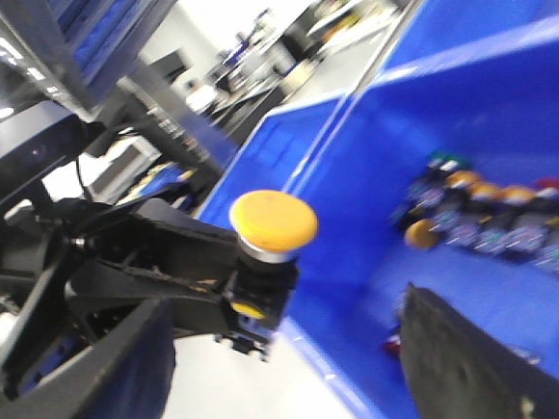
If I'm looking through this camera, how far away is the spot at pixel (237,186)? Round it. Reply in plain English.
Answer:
The distance between the lens and the spot at pixel (237,186) is 1.06 metres.
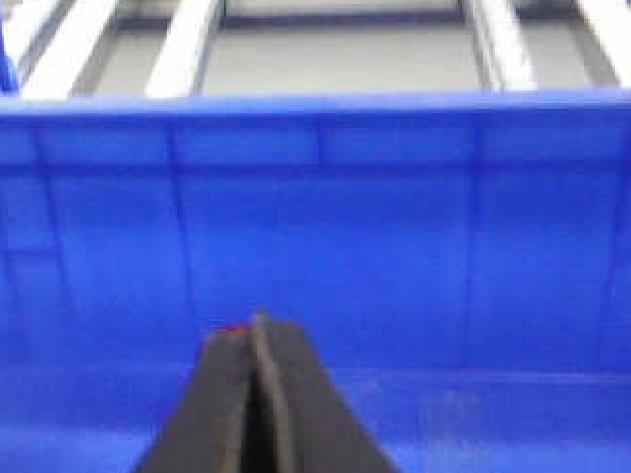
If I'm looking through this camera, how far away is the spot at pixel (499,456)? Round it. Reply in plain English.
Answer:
The distance between the lens and the spot at pixel (499,456) is 0.48 metres.
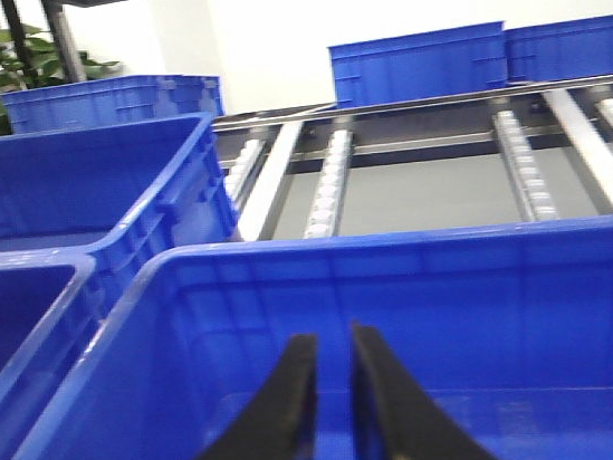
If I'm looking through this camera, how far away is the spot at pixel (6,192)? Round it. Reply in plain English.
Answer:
The distance between the lens and the spot at pixel (6,192) is 0.84 metres.
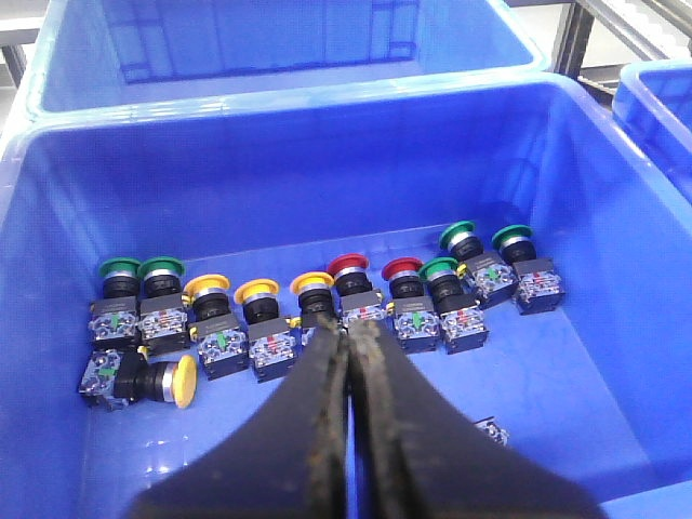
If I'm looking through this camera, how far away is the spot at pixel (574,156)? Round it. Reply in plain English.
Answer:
The distance between the lens and the spot at pixel (574,156) is 0.42 metres.
